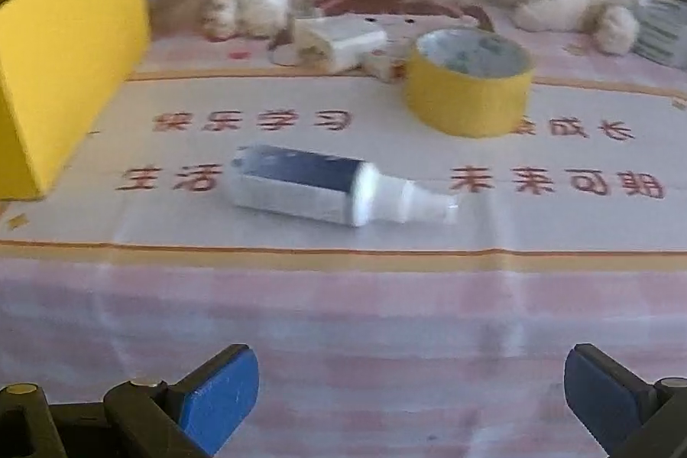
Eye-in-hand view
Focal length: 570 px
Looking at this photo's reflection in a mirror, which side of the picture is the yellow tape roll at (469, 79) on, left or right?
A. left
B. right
A.
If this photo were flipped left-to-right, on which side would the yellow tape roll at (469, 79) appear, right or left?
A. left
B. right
A.
